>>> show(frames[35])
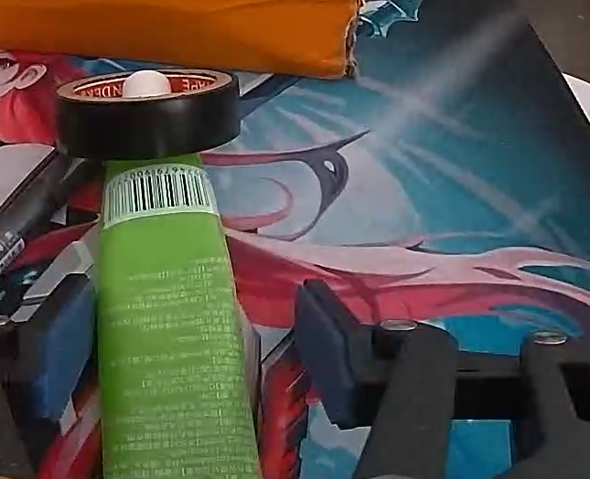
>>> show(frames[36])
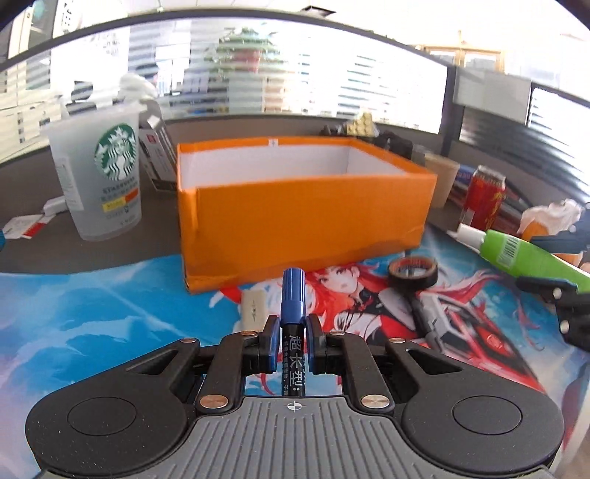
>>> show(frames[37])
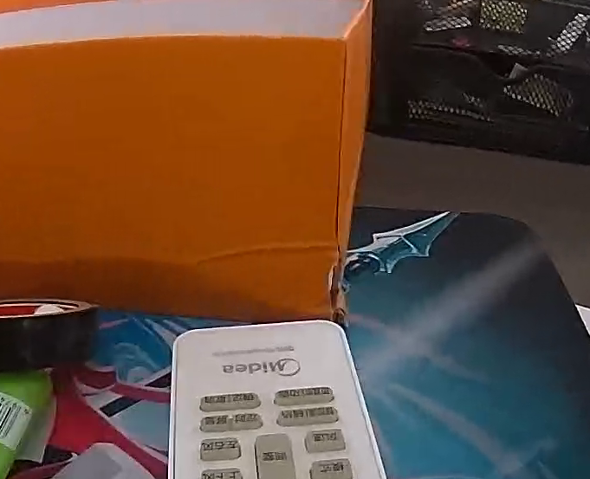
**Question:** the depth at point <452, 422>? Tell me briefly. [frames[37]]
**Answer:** 18.9 cm, roughly.

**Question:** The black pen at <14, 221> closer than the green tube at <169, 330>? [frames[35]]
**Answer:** nope

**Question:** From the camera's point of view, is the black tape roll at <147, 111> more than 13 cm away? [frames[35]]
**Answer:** yep

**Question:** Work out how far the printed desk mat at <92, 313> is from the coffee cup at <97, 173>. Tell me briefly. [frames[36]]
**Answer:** It comes to 17.3 cm.

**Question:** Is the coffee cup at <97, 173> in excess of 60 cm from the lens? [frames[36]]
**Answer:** nope

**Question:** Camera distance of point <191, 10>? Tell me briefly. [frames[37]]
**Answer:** 37.3 cm.

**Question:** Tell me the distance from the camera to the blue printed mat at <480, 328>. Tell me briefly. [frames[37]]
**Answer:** I'd estimate 23.2 cm.

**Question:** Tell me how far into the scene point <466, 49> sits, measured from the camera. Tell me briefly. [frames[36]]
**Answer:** I'd say 281.7 cm.

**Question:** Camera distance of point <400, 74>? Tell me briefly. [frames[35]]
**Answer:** 25.3 cm, roughly.

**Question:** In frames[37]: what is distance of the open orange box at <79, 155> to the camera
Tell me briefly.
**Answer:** Roughly 21.1 cm from the viewpoint.

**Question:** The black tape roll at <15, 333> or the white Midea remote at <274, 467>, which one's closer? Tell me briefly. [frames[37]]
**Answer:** The white Midea remote is nearer.

